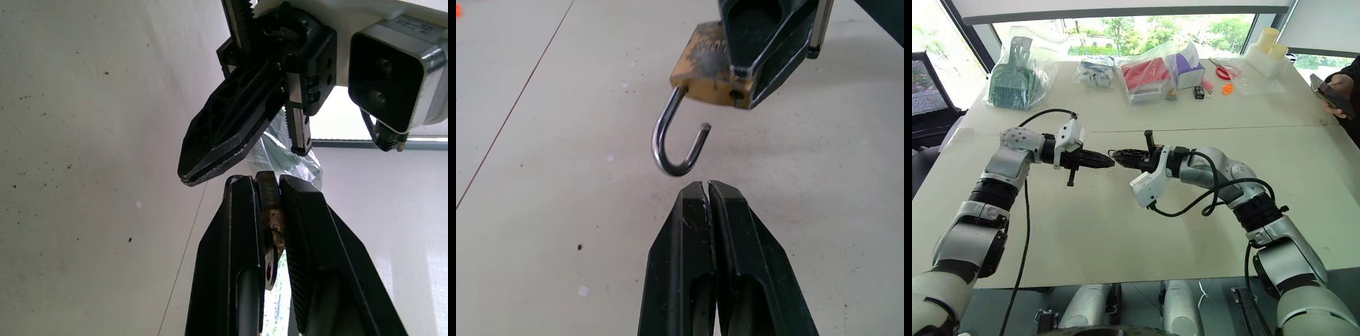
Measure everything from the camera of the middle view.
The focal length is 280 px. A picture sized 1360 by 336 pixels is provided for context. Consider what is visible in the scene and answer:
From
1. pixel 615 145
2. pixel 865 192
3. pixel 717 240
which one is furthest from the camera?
pixel 615 145

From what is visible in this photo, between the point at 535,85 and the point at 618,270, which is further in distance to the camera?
the point at 535,85

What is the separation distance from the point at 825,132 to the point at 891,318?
0.122m

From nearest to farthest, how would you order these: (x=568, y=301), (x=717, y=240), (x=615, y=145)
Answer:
(x=717, y=240) → (x=568, y=301) → (x=615, y=145)

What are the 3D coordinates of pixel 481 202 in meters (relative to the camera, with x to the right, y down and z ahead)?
(-0.130, 0.021, 0.177)

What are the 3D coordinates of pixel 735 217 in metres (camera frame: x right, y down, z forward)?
(0.014, 0.012, 0.070)

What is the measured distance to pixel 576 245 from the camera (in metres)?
0.156

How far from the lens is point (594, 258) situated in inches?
5.93

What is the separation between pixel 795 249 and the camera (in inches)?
5.89

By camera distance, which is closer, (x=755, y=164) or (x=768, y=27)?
(x=768, y=27)

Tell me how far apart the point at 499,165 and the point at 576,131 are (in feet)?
0.194

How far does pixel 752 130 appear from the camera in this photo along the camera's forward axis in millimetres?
206

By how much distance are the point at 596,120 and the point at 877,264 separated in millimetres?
208

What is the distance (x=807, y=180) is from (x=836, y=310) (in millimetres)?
77

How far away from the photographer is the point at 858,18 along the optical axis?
0.307 meters

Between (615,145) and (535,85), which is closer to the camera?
(615,145)

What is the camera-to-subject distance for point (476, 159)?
0.200 metres

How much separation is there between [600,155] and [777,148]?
0.414 ft

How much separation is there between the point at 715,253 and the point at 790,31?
6.5cm

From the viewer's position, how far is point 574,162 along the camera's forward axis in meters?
0.194

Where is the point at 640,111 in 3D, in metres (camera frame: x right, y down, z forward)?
(-0.033, -0.047, 0.224)

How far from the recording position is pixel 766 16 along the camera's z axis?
77 millimetres

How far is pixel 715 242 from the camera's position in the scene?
0.071 metres
